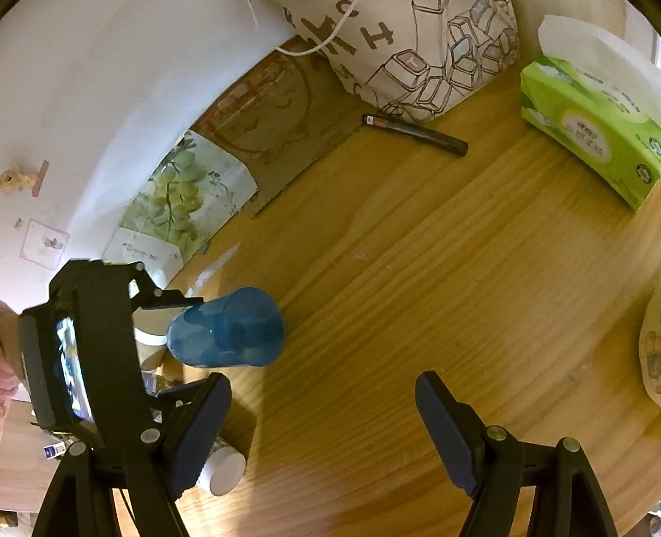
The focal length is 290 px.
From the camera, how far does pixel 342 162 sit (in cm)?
26.7

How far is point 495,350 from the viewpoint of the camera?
15.8 centimetres

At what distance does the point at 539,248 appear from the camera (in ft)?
0.528

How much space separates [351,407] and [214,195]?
0.983 feet

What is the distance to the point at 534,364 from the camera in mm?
142

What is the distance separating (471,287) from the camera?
0.585ft

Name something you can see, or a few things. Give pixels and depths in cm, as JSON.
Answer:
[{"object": "blue cup", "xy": [227, 327], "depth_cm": 20.0}]

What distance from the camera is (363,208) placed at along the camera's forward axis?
0.240m

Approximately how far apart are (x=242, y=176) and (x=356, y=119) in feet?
0.506

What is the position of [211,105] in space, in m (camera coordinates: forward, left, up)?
(0.253, 0.125, 0.178)

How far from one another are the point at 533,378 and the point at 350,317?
0.465ft

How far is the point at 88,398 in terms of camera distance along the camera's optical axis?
83mm

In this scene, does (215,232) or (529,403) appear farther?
(215,232)

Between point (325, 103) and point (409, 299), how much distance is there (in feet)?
0.834

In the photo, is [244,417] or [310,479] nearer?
[310,479]

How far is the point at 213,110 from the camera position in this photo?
259 millimetres

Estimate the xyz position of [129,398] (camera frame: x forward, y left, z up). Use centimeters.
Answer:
(9.8, 9.3, -5.7)

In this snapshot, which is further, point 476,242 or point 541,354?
point 476,242
